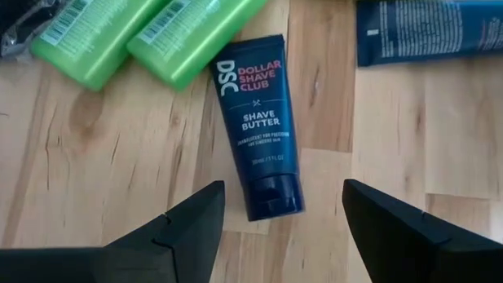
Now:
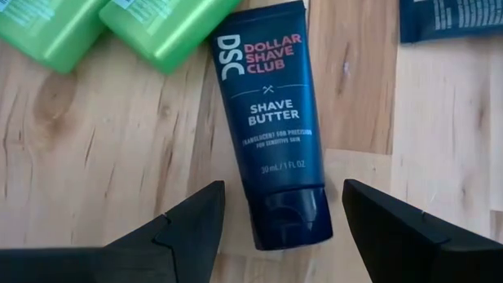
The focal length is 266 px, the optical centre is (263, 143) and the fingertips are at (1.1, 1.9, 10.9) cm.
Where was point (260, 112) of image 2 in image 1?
[251, 120]
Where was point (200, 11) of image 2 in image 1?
[204, 45]
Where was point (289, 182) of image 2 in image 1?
[273, 170]
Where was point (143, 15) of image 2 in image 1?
[161, 48]
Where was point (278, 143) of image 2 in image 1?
[264, 143]
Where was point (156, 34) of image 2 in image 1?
[170, 61]
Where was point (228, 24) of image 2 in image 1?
[225, 52]
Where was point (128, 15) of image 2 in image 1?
[150, 47]
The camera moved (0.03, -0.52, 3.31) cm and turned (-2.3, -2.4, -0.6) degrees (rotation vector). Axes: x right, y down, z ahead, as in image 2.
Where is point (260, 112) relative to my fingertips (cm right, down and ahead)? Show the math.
Match in image 1: (251, 120)
Lens distortion: small
Without the rotation = (251, 120) rotated by (2.3, 2.4, 0.6) degrees = (262, 109)
Parallax in y = 109 - 112 = -3 px, too small to triangulate
Depth by eye ≈ 10.0 cm
Right of the camera = (x - centre x) * depth / focal length = (260 - 263) * 10.0 / 266 = -0.1 cm
Down from the camera = (y - centre y) * depth / focal length = (112 - 143) * 10.0 / 266 = -1.2 cm
From the fingertips = (right, down, depth) - fingertips = (-0.1, -1.2, 10.0) - (1.1, 1.9, 10.9) = (-1.2, -3.1, -0.9) cm
Is that point where the fingertips would close? no
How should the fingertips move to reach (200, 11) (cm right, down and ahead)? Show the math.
Match in image 1: (204, 45)
Lens distortion: small
Without the rotation = (204, 45) rotated by (2.3, 2.4, 0.6) degrees = (216, 33)
Parallax in y = 33 - 11 = 22 px
Pixels from centre = 33 - 143 = -110 px
Depth = (focal length * move down - pixels from centre * move ahead) / parallax = (266 * (-0.52) - (-110) * 3.31) / 22 = (-138.32 - (-364.1)) / 22 = 225.78 / 22 = 10.3 cm
Right of the camera = (x - centre x) * depth / focal length = (200 - 263) * 10.3 / 266 = -2.4 cm
Down from the camera = (y - centre y) * depth / focal length = (11 - 143) * 10.3 / 266 = -5.1 cm
From the fingertips = (right, down, depth) - fingertips = (-2.4, -5.1, 10.3) - (1.1, 1.9, 10.9) = (-3.5, -7.0, -0.6) cm
Is that point where the fingertips would close? no
